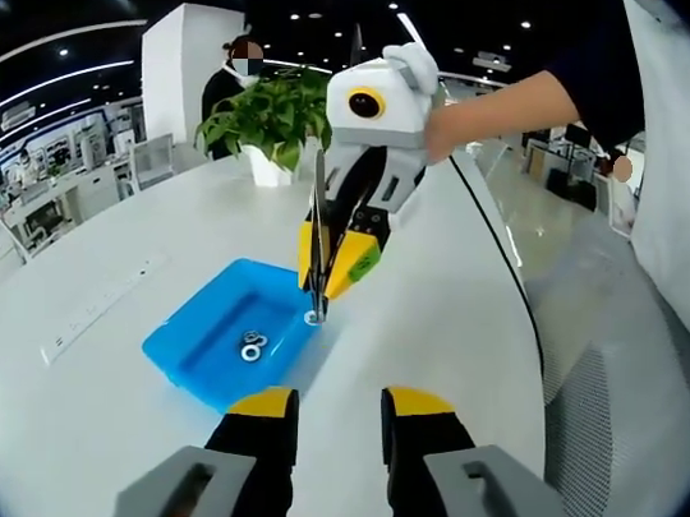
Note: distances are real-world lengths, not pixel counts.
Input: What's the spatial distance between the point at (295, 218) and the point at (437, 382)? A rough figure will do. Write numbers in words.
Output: Forty-one centimetres
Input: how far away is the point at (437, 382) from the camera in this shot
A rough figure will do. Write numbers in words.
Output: Twenty-three centimetres
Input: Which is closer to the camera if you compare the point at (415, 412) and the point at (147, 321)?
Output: The point at (415, 412)
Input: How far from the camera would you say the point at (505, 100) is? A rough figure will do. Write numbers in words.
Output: Twenty-one centimetres
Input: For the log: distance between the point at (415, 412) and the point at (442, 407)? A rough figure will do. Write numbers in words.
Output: One centimetre
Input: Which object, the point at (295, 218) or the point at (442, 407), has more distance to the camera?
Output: The point at (295, 218)
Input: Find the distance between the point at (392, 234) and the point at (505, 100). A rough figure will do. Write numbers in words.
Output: Thirty-two centimetres
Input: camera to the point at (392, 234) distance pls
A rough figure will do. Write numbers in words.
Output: Forty-nine centimetres
